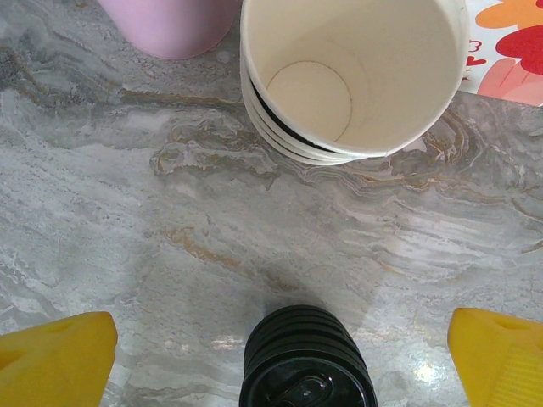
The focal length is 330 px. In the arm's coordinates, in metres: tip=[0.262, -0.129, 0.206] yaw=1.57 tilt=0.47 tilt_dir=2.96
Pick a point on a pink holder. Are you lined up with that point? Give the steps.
Pink holder: at (166, 29)
Spot straight below the gripper: (260, 247)
Offset right in the image ≈ -0.066 m
Offset up in the image ≈ 0.156 m
Image right, in the arm's axes = (cos(yaw), sin(yaw)) = (cos(1.57), sin(1.57)) = (0.001, 1.000)
Image up, in the arm's axes = (-sin(yaw), cos(yaw)) = (-1.000, 0.001)
Move = offset right · image right + offset up · image up = -0.066 · (0.001, 1.000) + 0.156 · (-1.000, 0.001) = (-0.156, -0.066) m
New position = tip + move = (0.262, -0.129) + (-0.156, -0.066) = (0.106, -0.195) m
Length of the move = √((-0.156)² + (-0.066)²) = 0.169 m
Lined up (within 0.02 m)? 0.169 ≥ 0.02, so no
